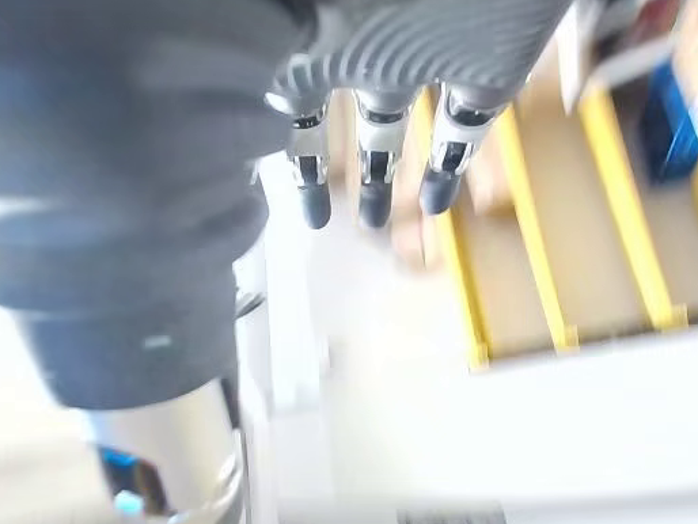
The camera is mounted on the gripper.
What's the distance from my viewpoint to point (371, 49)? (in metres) 0.065
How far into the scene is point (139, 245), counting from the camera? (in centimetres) 5.8
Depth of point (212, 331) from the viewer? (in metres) 0.075
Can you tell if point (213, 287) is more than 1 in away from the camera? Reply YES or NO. YES
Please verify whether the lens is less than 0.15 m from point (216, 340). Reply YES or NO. YES
